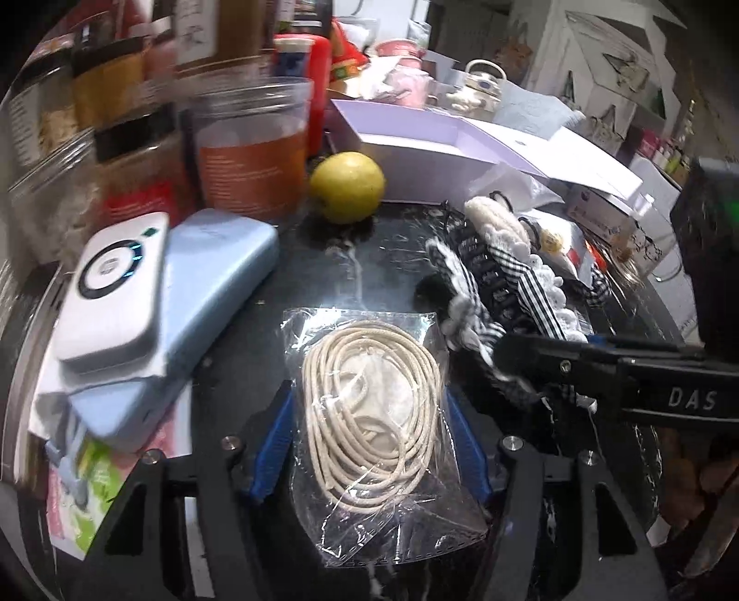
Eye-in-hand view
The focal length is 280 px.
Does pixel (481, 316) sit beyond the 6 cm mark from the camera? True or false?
True.
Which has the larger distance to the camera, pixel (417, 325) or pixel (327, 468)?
Pixel (417, 325).
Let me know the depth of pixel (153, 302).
9.3 cm.
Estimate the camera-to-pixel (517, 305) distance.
13.6 cm.
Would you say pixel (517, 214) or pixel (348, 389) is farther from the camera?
Pixel (517, 214).
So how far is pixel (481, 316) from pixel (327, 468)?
10.0 cm.
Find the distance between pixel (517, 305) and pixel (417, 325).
5.7 cm.
